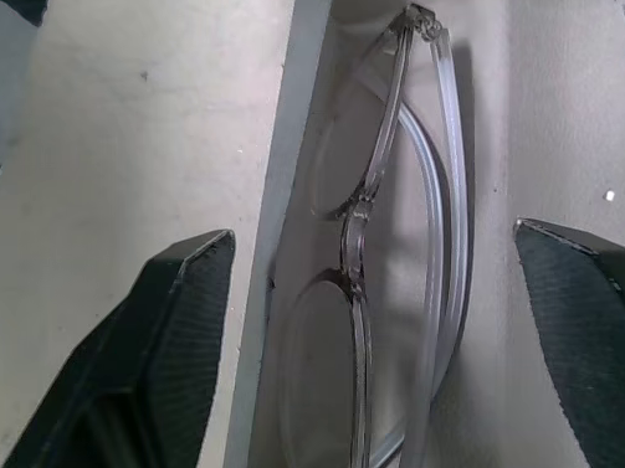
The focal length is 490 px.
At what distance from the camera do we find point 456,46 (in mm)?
130

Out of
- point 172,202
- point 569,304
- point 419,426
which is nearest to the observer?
point 569,304

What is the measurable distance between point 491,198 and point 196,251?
7.5cm

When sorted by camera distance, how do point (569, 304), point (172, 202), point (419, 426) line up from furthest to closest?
point (172, 202), point (419, 426), point (569, 304)

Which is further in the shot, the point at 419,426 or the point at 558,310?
the point at 419,426

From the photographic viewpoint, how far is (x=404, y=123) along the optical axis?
129 millimetres

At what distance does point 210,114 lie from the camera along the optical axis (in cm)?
17.6

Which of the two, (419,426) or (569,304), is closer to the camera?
(569,304)

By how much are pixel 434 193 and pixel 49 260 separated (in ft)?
0.483

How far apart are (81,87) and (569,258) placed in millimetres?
199

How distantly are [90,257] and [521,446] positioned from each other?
15.1 centimetres

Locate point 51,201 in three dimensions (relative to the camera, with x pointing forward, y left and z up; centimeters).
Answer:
(19.6, 10.2, 1.3)

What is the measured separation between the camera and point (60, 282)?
0.603 ft

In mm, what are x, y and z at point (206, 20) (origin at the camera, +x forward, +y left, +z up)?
(188, 41, 83)

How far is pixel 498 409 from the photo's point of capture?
0.366ft

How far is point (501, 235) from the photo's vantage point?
0.390ft

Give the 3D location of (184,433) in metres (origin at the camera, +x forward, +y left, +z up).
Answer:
(0.074, 0.019, -0.029)

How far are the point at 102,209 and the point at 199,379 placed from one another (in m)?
0.125

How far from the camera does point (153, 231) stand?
173mm

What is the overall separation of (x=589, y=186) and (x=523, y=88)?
0.032 meters

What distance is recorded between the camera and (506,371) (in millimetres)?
113

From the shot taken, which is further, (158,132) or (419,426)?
(158,132)

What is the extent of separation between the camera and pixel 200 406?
0.267 feet
